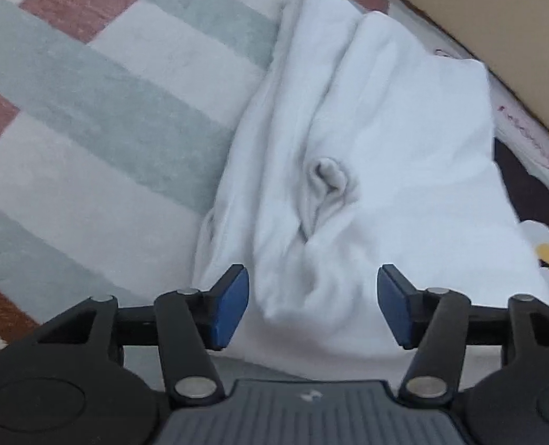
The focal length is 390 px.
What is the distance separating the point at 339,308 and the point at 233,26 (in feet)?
0.761

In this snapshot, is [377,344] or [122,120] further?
[122,120]

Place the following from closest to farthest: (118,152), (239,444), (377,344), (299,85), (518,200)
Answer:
1. (239,444)
2. (377,344)
3. (118,152)
4. (299,85)
5. (518,200)

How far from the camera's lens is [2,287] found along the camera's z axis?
14.9 cm

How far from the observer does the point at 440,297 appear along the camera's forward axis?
0.098 metres

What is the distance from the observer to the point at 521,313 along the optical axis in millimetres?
81

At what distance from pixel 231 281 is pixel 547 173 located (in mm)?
539

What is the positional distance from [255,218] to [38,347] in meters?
0.134

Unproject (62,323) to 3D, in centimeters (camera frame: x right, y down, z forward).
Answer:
(-5.2, 2.6, 8.4)

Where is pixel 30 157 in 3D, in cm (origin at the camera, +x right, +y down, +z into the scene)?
(-13.1, -3.1, 17.7)

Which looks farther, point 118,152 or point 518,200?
point 518,200

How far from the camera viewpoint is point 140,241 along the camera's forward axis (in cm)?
19.1

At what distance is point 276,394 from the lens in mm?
63

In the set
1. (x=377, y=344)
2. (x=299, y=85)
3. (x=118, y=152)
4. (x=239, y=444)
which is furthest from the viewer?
(x=299, y=85)

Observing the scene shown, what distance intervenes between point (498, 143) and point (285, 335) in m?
0.388

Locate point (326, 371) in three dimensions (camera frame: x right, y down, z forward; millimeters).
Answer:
(23, 71, 175)

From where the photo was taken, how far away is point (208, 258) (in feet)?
0.620

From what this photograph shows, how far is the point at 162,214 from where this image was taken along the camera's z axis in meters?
0.201

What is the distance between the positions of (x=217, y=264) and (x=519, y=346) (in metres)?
0.139

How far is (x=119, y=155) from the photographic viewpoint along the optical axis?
0.203 metres

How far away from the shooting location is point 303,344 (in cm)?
17.5

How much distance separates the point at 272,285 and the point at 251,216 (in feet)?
0.132

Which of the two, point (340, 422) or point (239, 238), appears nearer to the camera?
point (340, 422)
